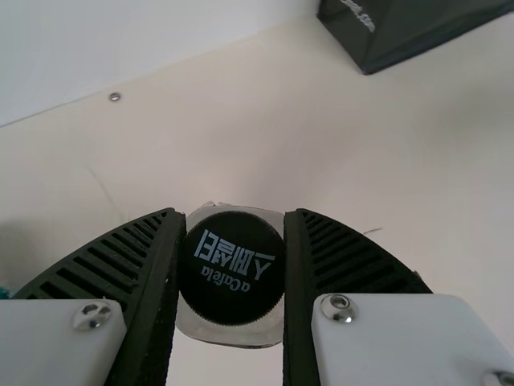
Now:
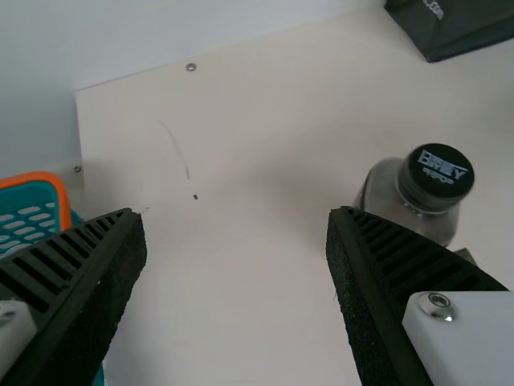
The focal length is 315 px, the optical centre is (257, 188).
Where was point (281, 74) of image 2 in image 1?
[216, 98]
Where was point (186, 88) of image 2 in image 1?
[112, 122]
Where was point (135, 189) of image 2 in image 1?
[64, 249]
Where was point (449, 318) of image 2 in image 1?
on the gripper
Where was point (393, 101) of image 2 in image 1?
[334, 120]
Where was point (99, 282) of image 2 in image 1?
on the gripper
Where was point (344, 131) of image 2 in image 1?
[288, 157]
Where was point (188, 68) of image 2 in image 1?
[111, 99]
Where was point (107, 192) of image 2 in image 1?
[31, 257]
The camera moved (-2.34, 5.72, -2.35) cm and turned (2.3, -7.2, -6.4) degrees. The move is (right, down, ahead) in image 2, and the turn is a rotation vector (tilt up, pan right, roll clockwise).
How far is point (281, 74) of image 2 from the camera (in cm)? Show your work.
Match in image 1: (216, 98)
Lens distortion: small
Without the rotation = (216, 98) rotated by (-2.3, 7.2, 6.4) degrees = (265, 110)
Parallax in y = 110 − 74 = 36 px
Pixels from centre = 110 − 188 = -78 px
Depth = (focal length × move down − pixels from centre × move ahead) / parallax = (315 × 5.72 − (-78) × (-2.35)) / 36 = (1801.8 − 183.3) / 36 = 1618.5 / 36 = 45.0 cm
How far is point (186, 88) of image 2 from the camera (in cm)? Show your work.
Match in image 1: (112, 122)
Lens distortion: small
Without the rotation = (112, 122) rotated by (-2.3, 7.2, 6.4) degrees = (165, 125)
Parallax in y = 125 − 88 = 37 px
Pixels from centre = 125 − 188 = -63 px
Depth = (focal length × move down − pixels from centre × move ahead) / parallax = (315 × 5.72 − (-63) × (-2.35)) / 37 = (1801.8 − 148.05) / 37 = 1653.75 / 37 = 44.7 cm
